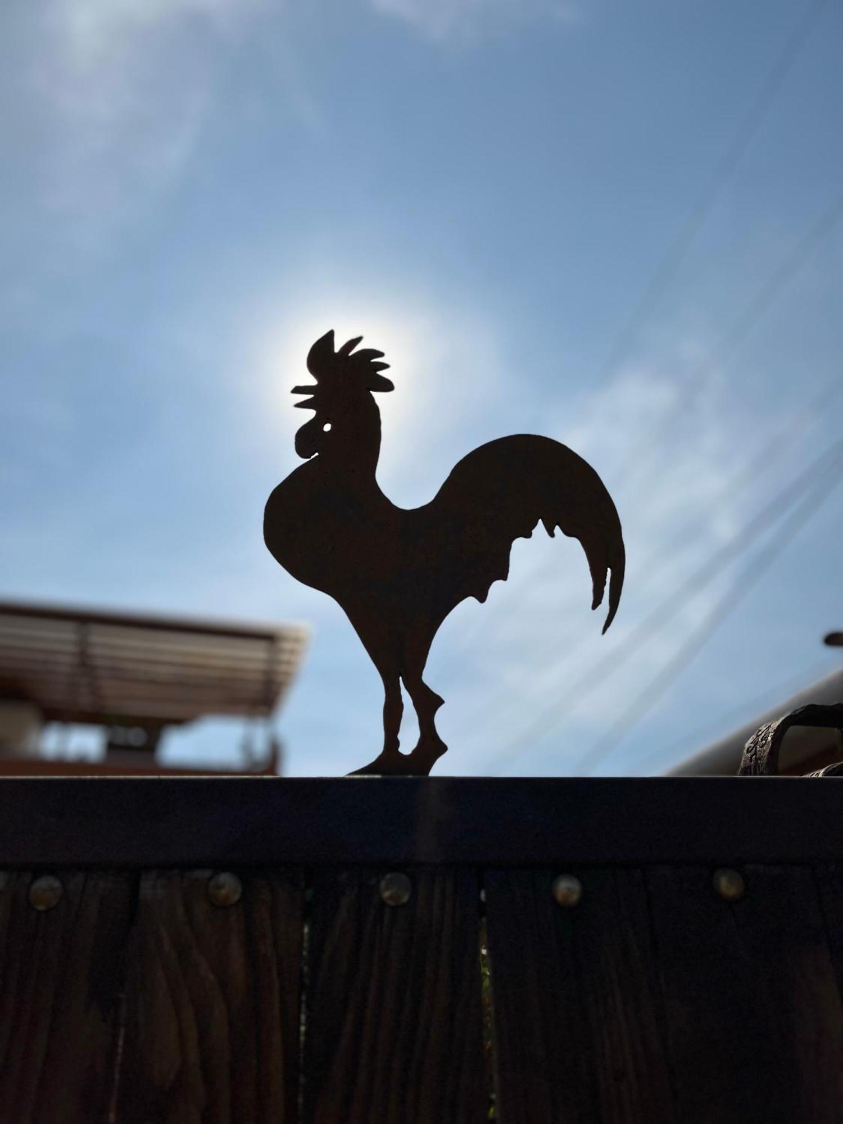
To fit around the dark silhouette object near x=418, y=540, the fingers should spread 21.0 cm.
